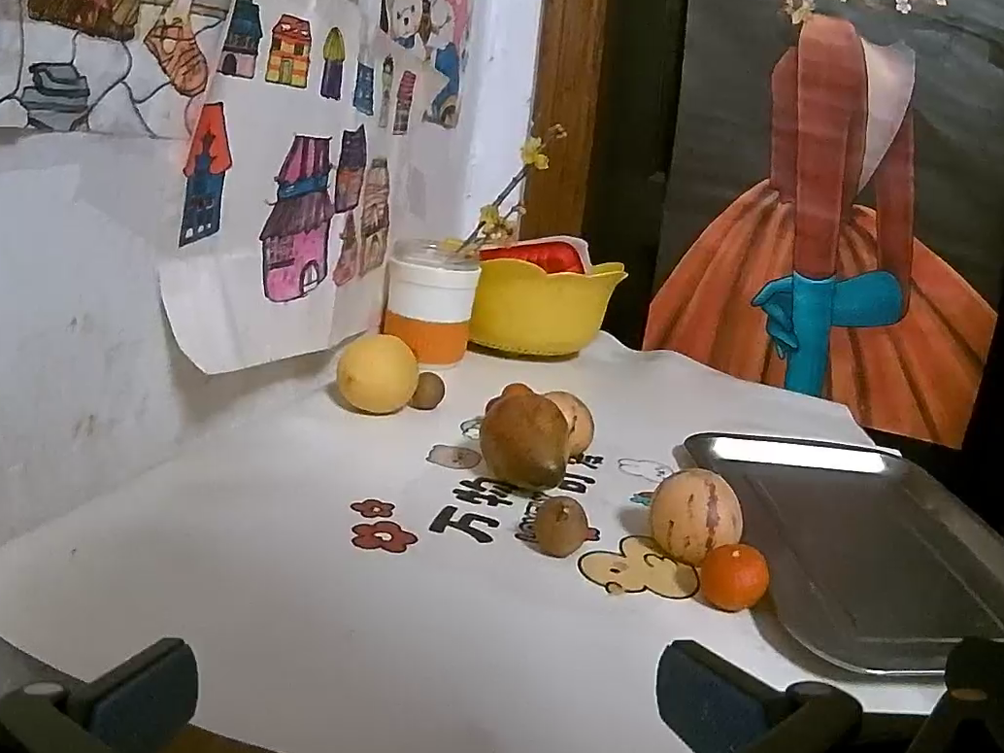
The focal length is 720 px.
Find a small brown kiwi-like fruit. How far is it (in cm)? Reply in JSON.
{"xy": [563, 531], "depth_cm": 33.9}
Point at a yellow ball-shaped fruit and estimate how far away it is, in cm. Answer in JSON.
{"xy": [380, 373], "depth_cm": 49.6}
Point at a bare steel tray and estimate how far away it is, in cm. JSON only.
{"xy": [886, 570], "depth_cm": 35.5}
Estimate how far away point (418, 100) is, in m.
0.63
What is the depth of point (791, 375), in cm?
103.0
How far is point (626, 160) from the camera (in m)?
0.99
